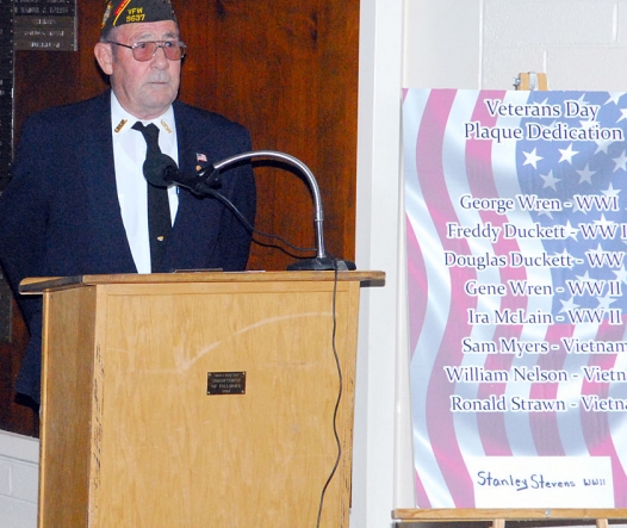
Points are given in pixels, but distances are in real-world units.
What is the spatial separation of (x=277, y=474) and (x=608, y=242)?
1.05 meters

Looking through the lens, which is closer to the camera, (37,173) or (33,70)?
(37,173)

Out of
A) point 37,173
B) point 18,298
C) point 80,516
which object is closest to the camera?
point 80,516

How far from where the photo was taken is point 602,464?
4.91 m

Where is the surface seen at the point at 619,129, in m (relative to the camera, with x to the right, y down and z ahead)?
(0.75, -0.33, 5.05)

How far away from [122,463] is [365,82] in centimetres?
201

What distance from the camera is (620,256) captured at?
4984 mm

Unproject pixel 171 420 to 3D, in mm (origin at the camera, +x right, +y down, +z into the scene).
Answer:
(-299, 328, 4354)

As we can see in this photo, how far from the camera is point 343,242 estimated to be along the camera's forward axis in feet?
20.1

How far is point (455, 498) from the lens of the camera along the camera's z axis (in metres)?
4.86

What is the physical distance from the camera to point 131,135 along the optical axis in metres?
5.87

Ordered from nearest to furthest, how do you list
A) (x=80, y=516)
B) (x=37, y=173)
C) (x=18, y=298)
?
(x=80, y=516) → (x=37, y=173) → (x=18, y=298)

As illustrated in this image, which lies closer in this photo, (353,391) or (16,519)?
(353,391)

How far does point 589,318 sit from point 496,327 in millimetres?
224

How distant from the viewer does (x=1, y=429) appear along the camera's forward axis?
752 cm

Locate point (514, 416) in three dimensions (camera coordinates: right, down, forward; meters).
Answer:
(0.48, 0.36, 4.93)

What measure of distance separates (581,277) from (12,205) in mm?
1762

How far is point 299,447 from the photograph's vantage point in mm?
4563

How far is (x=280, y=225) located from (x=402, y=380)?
62 centimetres

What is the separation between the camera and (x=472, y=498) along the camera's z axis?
4.86 metres

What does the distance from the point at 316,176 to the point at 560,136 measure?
1.28m

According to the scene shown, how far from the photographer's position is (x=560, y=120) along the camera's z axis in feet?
16.6

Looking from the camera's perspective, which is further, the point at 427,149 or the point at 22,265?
the point at 22,265
